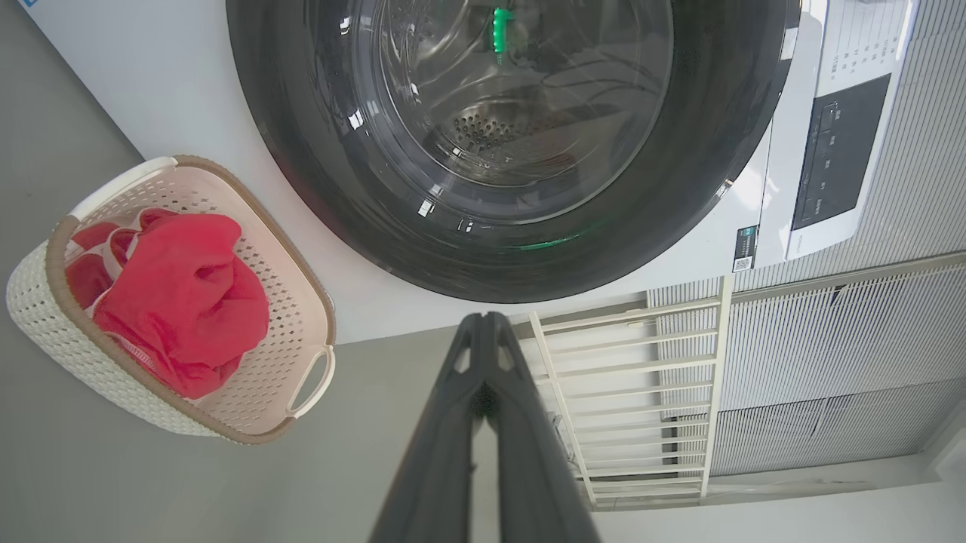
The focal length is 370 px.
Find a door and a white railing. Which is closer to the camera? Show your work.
Door: pixel (303, 151), depth ≈ 38.2 cm
White railing: pixel (634, 391), depth ≈ 187.0 cm
Comparison: 38.2 < 187.0
Closer to the camera: door
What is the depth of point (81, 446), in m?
0.343
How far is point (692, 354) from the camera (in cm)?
171.9
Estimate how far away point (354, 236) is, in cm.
43.9
